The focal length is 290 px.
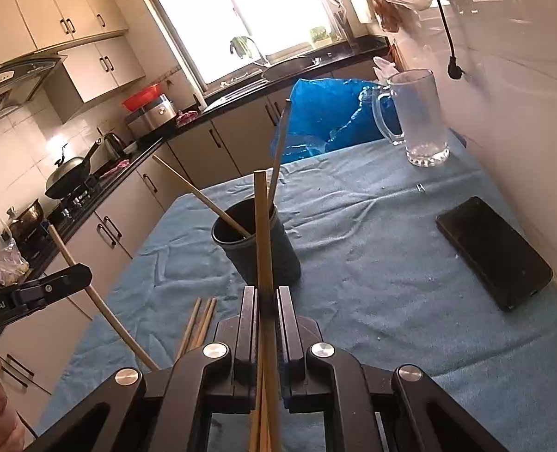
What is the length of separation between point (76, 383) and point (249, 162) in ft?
4.99

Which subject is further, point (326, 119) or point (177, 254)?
point (326, 119)

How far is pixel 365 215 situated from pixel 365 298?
5.66 inches

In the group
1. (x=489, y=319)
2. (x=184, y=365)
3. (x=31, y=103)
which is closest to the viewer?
(x=184, y=365)

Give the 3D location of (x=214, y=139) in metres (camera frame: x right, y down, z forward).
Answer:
(-0.380, -0.522, 1.620)

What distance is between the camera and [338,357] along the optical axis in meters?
0.08

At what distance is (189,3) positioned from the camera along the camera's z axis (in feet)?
5.20

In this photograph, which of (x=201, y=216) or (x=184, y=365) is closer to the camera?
(x=184, y=365)

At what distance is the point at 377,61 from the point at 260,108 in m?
0.70

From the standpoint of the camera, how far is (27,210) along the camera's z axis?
0.89 metres

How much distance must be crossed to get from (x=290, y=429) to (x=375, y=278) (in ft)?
0.62

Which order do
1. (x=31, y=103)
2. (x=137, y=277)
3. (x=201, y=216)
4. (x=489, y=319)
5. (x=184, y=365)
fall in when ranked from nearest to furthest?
(x=184, y=365) → (x=489, y=319) → (x=137, y=277) → (x=201, y=216) → (x=31, y=103)

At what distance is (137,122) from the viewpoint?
1560mm

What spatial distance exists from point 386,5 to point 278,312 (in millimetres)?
1074

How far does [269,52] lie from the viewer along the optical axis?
180.5 centimetres

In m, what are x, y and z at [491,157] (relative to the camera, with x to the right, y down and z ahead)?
(0.489, -0.151, 0.499)

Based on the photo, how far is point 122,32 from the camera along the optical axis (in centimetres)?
158.3

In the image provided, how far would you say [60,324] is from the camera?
813 millimetres

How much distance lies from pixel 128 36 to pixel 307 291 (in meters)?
2.42

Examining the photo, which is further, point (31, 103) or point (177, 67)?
point (177, 67)

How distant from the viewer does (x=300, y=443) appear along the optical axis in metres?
0.19

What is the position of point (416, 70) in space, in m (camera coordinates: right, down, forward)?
(0.237, -0.259, 0.385)

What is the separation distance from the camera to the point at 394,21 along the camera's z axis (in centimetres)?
76.3
